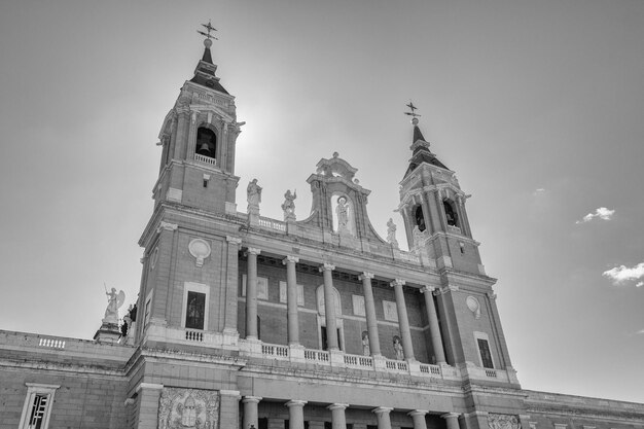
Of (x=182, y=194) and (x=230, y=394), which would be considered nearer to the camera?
(x=230, y=394)

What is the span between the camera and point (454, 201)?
41.9 meters

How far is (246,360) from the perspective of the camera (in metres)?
26.3

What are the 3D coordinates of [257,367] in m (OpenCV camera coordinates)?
(-3.22, 7.67, 26.95)

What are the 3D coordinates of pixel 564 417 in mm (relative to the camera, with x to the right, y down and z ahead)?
(18197, 15223, 40438)

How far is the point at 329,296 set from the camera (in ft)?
104

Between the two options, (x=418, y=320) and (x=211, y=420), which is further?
(x=418, y=320)

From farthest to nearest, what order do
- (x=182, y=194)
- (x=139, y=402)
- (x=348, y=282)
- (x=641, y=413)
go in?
1. (x=641, y=413)
2. (x=348, y=282)
3. (x=182, y=194)
4. (x=139, y=402)

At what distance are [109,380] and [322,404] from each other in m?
11.0

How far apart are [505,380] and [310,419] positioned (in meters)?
13.9

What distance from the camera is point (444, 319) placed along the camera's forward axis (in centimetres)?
3594

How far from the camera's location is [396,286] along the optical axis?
3506 centimetres

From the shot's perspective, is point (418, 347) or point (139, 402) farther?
point (418, 347)

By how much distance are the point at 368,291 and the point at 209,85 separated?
16816mm

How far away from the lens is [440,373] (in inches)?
1305

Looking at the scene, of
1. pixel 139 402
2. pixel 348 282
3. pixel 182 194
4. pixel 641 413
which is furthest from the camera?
pixel 641 413

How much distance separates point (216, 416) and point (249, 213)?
12.0 metres

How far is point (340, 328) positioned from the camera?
33531 mm

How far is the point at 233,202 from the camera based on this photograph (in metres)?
30.9

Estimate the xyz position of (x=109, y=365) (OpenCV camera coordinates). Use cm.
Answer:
(-1044, 743, 2645)

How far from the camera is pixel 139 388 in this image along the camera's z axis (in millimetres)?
23453

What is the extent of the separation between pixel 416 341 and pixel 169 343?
18.0 metres

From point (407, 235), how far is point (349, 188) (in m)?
8.22
